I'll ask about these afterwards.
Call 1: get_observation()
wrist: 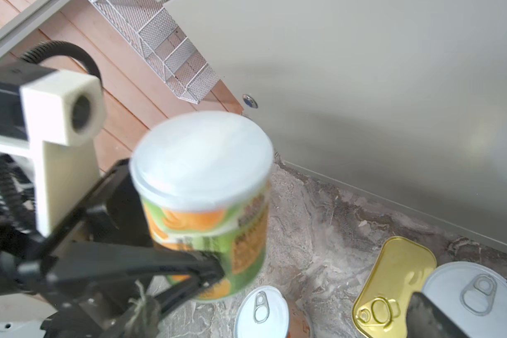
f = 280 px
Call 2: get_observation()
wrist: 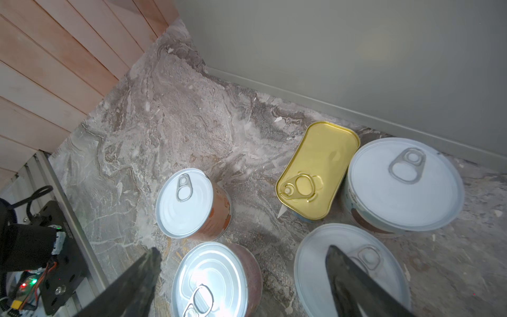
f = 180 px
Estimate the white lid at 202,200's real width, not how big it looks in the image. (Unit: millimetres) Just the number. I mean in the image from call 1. 77
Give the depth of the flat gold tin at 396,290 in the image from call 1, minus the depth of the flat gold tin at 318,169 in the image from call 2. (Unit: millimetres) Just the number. 92
